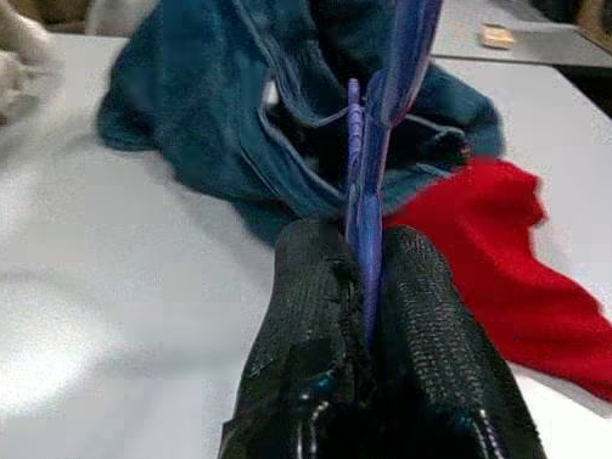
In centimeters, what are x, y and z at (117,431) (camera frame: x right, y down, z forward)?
(-8.7, 9.3, 23.2)

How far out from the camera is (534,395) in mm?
252

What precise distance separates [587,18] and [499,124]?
70.3cm

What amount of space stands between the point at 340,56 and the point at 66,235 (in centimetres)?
23.7

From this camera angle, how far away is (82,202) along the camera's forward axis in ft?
1.28

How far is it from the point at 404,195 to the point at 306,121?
8.1 cm

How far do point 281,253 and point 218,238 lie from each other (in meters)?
0.28

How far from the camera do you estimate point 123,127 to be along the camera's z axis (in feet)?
1.52

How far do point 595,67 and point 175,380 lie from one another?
0.83 m

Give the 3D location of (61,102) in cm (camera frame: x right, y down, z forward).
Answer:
(-27.9, -14.5, 55.4)

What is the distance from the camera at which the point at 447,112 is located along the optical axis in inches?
14.46

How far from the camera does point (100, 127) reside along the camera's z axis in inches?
18.62

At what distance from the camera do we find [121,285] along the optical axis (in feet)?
1.03

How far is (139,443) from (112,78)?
0.33 meters

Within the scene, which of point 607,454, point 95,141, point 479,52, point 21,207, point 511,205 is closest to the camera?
point 607,454

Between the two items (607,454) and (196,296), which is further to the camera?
(196,296)

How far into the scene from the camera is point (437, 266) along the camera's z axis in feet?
0.25

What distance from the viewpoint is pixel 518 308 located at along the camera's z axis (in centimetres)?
27.3

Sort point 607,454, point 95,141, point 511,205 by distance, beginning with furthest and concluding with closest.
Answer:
point 95,141, point 511,205, point 607,454

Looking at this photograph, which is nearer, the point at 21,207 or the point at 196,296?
the point at 196,296

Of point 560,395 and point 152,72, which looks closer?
point 560,395

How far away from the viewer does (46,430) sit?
0.23 m

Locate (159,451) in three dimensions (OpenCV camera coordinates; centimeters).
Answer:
(-6.5, 9.9, 22.5)
